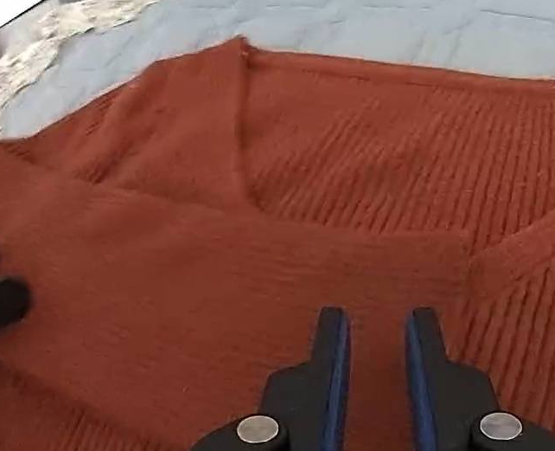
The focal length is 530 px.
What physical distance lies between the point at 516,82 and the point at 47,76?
292 mm

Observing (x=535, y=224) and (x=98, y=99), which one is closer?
(x=535, y=224)

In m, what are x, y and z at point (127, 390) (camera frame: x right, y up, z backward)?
(-0.049, -0.052, -0.160)

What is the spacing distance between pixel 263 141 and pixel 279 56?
0.054 m

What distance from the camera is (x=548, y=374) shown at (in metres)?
0.120

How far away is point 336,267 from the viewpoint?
163mm

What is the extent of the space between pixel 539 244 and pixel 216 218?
0.108 metres

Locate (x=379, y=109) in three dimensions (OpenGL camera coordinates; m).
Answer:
(0.038, 0.044, -0.197)

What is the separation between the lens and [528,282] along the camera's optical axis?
0.136m

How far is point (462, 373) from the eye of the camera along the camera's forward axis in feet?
0.304

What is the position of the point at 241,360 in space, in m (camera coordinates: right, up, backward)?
(-0.011, -0.040, -0.155)

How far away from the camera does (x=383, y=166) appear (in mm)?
180

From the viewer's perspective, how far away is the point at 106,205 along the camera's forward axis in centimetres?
21.2

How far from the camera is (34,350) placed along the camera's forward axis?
7.11 inches

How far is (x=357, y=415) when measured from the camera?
13.4cm

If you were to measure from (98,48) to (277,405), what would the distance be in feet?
0.994

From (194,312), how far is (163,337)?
0.013 meters

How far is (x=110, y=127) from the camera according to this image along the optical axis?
9.44 inches

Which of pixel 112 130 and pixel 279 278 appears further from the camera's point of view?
pixel 112 130

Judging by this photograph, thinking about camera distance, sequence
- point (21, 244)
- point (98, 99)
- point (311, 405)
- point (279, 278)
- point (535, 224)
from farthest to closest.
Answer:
1. point (98, 99)
2. point (21, 244)
3. point (279, 278)
4. point (535, 224)
5. point (311, 405)

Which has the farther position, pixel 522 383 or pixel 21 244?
pixel 21 244

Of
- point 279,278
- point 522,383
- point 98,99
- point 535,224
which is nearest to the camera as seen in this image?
point 522,383

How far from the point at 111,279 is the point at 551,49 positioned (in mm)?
200
